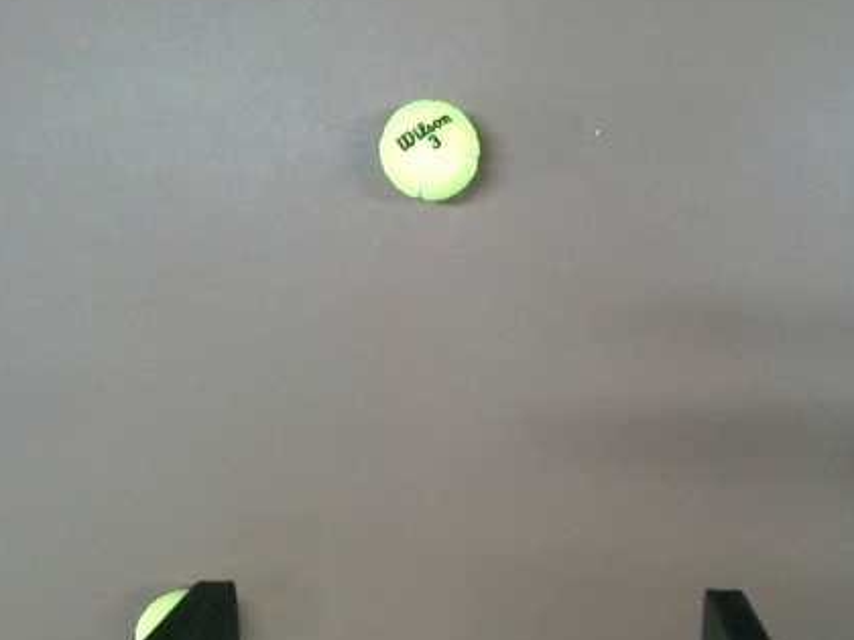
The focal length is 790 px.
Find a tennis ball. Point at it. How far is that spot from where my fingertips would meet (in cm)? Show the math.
Where the fingertips would meet: at (471, 633), depth ≈ 16.4 cm
Tennis ball: at (430, 139), depth ≈ 52.2 cm
Forward = object depth − fingertip depth = 52.2 − 16.4 = 35.8 cm
Right of the fingertips ≈ -5.0 cm
Down from the fingertips ≈ -19.3 cm
Total distance = √(forward² + right² + down²) = √(35.8² + (-5.0)² + (-19.3)²) = 41.0 cm
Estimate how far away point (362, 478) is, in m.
0.626
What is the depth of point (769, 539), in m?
0.641
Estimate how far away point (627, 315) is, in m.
0.608
